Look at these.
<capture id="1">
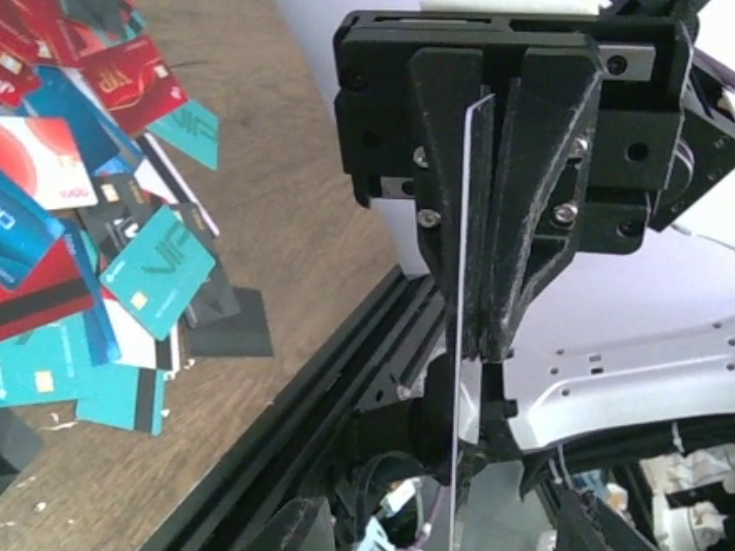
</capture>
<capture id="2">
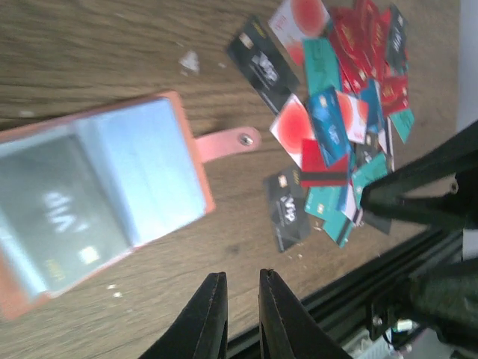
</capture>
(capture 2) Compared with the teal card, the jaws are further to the left in the image.
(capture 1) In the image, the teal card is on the left.
